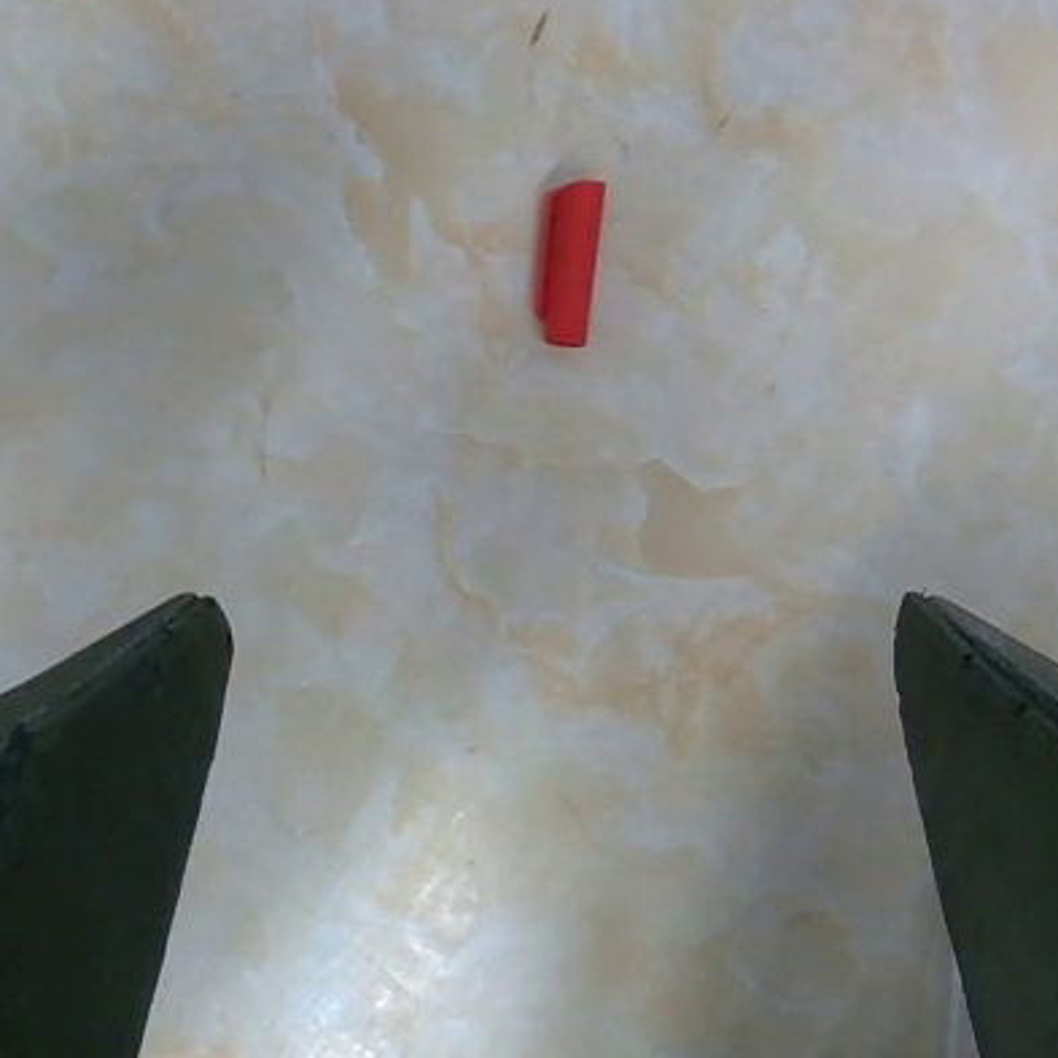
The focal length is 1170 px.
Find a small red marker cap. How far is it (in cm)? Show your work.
Pixel: (574, 205)
Opposite edges: (557, 346), (579, 180)
Span in the image = sqrt((579 - 557)**2 + (346 - 180)**2) = 167 px
True span ~ 4.2 cm
Distance from the camera = focal length * true span / span in the image = 1170 * 4.2 / 167 = 29.4 cm
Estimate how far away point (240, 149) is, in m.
0.273
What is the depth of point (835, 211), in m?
0.328
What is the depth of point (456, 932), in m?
0.297
